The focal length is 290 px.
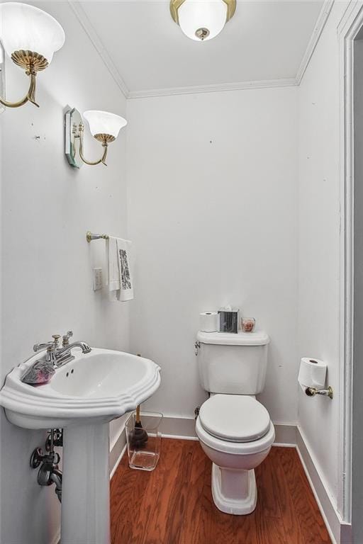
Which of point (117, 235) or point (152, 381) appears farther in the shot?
point (117, 235)

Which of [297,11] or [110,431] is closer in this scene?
[297,11]

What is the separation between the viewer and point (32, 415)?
83cm

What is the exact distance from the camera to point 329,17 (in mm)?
1329

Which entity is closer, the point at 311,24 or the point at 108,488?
the point at 108,488

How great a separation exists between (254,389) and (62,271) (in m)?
1.31

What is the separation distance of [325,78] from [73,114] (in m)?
1.20

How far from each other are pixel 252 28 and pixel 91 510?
2191 millimetres

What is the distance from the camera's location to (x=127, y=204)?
2.02m

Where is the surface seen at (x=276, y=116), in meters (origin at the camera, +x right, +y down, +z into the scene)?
(0.61, -1.01, 1.88)

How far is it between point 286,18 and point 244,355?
177 centimetres

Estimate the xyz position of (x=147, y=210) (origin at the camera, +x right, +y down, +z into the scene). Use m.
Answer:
(-0.23, -0.42, 2.00)

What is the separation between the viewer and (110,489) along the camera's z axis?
1.53 meters

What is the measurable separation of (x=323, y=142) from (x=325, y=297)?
76cm

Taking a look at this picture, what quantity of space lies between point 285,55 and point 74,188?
1.41 m

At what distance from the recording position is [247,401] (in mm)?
1587

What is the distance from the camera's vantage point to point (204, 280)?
196 cm

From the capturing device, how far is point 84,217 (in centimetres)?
141

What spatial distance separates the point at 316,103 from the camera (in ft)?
5.00

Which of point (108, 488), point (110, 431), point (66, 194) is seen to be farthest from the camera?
point (110, 431)

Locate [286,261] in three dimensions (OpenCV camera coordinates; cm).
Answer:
(68, -7, 189)

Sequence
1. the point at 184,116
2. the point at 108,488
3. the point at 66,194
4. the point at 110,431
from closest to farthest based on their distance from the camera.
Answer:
the point at 108,488
the point at 66,194
the point at 110,431
the point at 184,116

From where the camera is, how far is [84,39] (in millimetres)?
1407
